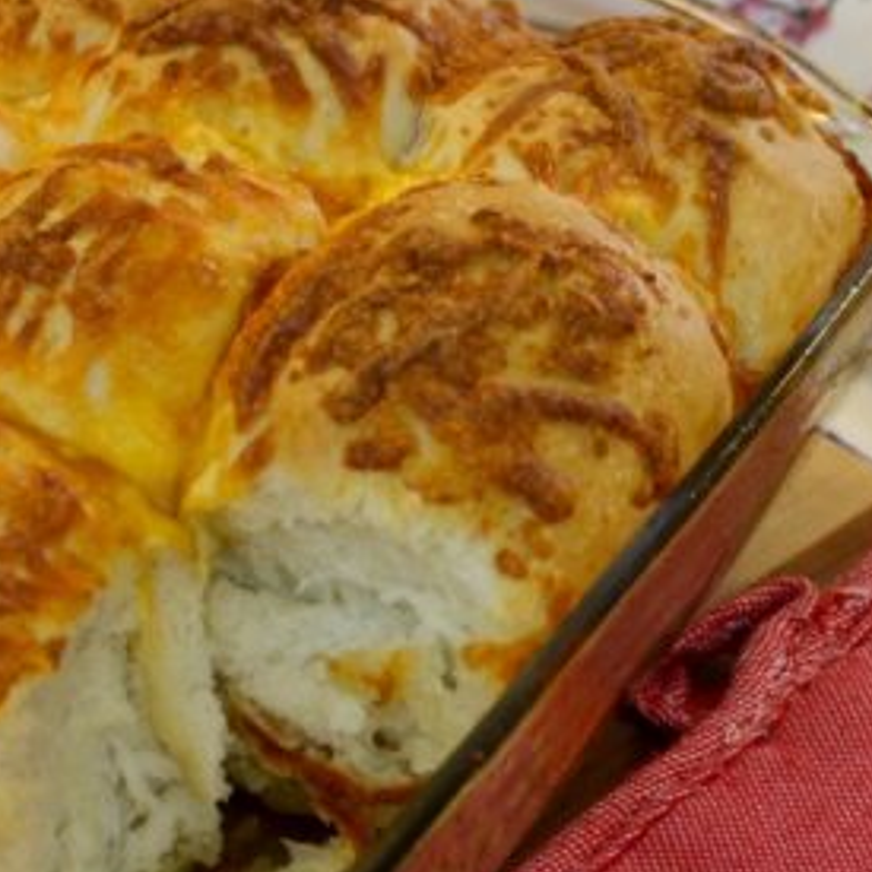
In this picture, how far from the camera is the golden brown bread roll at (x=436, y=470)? Its depth is about 47.7 cm.
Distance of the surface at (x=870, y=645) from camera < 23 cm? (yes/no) No
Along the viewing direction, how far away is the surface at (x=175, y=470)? 49.1 cm, roughly.
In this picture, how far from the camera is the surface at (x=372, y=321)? The depth is 48.6 cm.
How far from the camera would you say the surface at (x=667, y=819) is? Estimated at 50.2 cm.
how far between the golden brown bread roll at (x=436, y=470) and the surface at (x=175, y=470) About 4.1 cm, straight-line.
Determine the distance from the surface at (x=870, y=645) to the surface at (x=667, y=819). They're about 4.7 cm apart.
